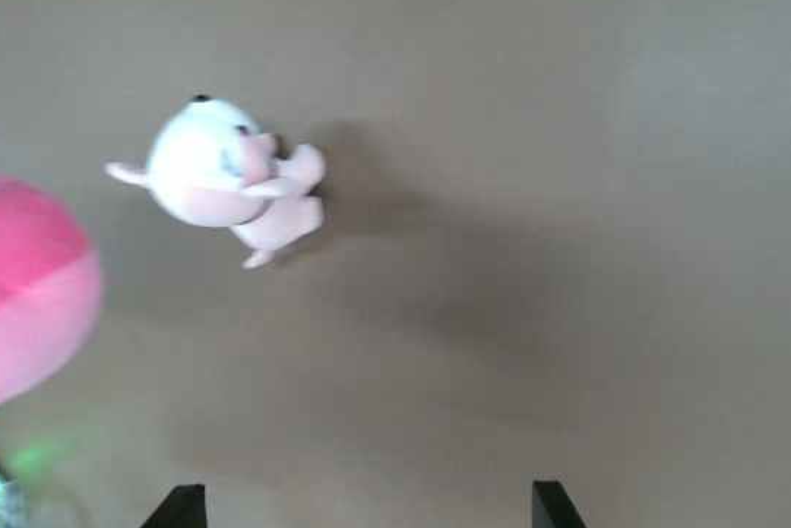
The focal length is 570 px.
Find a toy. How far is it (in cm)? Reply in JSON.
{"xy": [217, 174], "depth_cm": 46.7}
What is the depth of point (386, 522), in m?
0.691
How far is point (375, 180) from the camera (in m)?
0.589
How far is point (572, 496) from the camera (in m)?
0.599
